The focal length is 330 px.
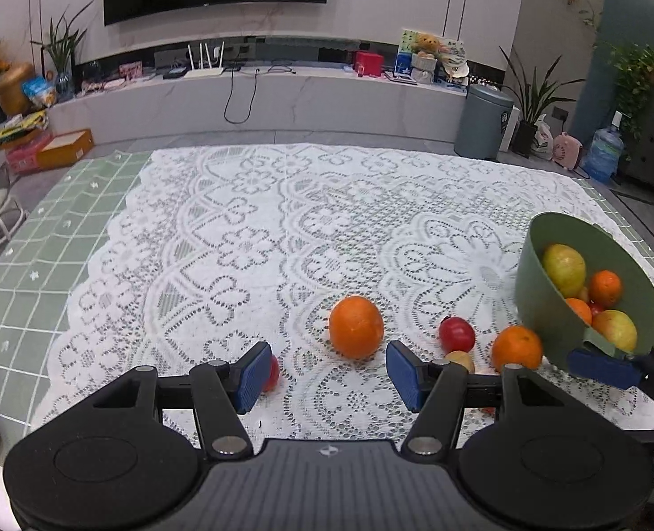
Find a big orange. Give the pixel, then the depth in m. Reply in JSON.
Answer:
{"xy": [356, 327], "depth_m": 0.242}

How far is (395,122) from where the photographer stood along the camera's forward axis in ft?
5.48

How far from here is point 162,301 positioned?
28.6cm

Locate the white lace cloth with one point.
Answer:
(246,221)

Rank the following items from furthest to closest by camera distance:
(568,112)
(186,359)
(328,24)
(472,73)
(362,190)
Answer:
(568,112), (472,73), (328,24), (362,190), (186,359)

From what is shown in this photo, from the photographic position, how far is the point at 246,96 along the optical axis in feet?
4.90

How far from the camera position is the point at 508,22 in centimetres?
143.4

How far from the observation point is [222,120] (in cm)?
155.6

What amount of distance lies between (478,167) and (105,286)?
2.041 feet

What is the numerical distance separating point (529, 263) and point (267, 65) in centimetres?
177.1

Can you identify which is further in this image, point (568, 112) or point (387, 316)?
point (568, 112)

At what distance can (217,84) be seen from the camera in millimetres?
1426

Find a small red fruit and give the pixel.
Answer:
[274, 373]

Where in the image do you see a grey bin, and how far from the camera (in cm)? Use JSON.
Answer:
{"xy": [483, 123], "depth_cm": 146.9}

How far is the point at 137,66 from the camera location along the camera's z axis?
4.800 ft

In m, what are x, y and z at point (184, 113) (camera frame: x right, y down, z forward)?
(-0.739, -0.796, 1.494)

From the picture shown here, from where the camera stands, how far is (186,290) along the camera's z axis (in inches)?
11.74

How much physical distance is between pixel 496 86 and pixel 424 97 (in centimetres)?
65.7

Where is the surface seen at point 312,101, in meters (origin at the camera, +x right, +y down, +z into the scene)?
(-0.072, -0.835, 1.552)

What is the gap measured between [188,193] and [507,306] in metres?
0.42

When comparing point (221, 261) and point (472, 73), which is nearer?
point (221, 261)
